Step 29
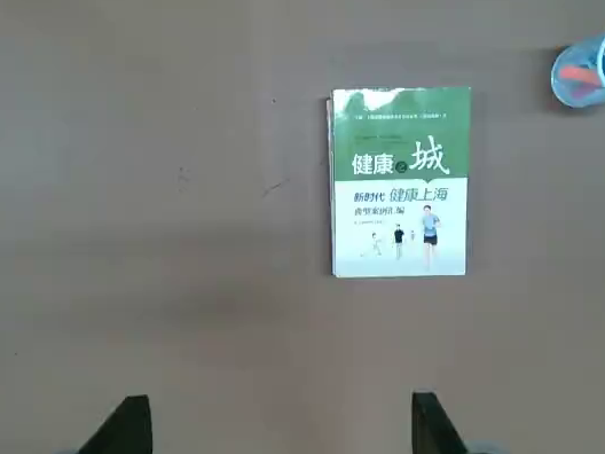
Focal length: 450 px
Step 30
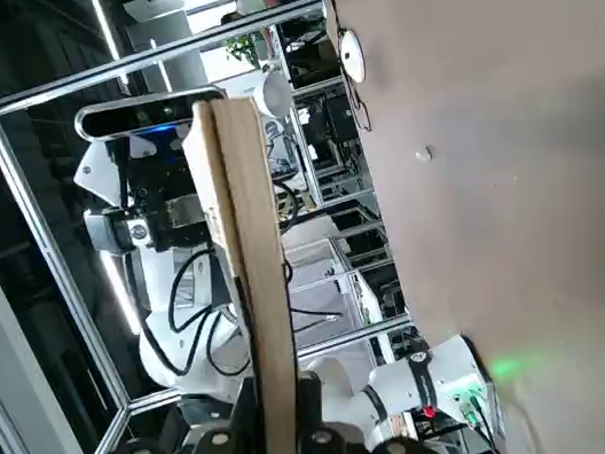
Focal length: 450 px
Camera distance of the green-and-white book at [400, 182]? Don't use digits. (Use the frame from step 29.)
Five hundred seventy-one millimetres.

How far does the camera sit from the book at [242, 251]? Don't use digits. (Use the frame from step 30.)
One hundred nineteen millimetres.

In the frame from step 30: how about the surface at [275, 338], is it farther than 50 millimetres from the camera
Yes.

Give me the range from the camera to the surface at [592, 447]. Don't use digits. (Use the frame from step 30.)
Five hundred eighty-nine millimetres.

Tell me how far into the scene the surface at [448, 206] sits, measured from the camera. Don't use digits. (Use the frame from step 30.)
Eight hundred eighty-two millimetres.

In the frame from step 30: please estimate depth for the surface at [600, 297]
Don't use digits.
Four hundred seventy-seven millimetres.

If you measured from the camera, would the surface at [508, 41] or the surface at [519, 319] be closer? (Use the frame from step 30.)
The surface at [508, 41].

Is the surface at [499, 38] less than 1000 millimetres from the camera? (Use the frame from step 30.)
Yes.

